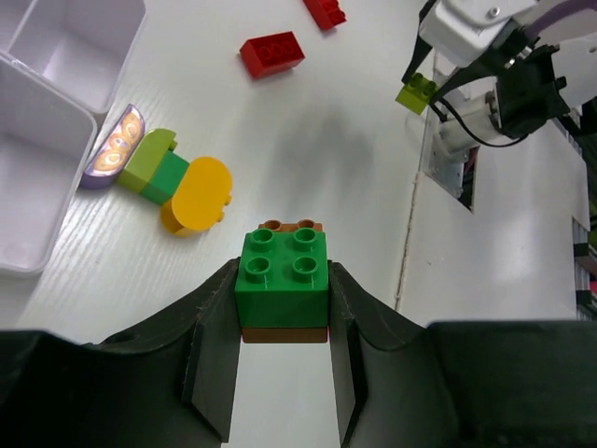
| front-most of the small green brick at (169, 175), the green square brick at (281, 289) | the green square brick |
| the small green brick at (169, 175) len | 4.0 cm |
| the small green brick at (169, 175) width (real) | 1.8 cm |
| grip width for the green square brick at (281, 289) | 3.1 cm |
